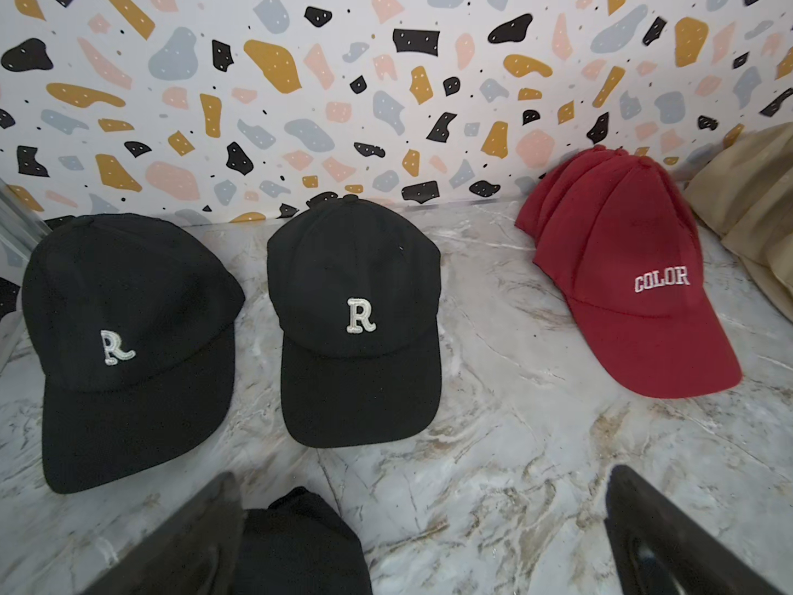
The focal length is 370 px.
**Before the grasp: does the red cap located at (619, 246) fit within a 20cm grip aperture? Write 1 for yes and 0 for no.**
1

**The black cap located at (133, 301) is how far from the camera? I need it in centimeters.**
around 33.0cm

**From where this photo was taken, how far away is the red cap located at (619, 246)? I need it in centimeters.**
around 38.1cm

